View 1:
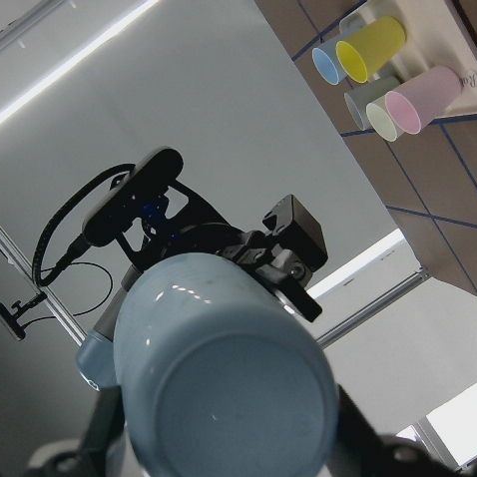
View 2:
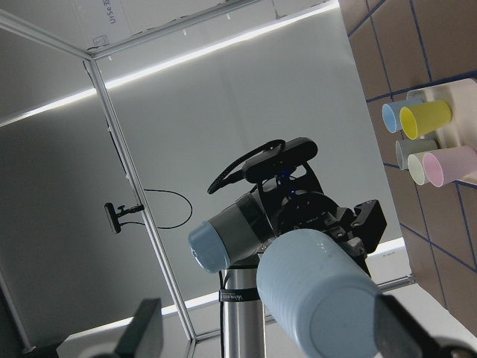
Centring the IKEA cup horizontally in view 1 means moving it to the left.
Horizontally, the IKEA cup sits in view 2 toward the right.
